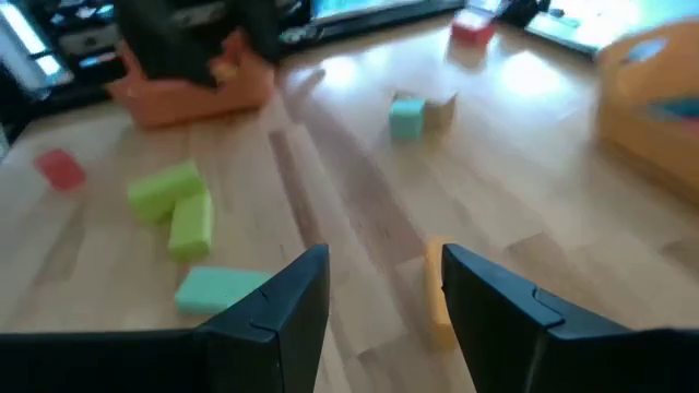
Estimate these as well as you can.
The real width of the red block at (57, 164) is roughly 4.2 cm.
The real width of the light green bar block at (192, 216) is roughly 3.3 cm.
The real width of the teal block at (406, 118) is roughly 3.2 cm.
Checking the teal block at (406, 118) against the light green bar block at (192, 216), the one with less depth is the light green bar block.
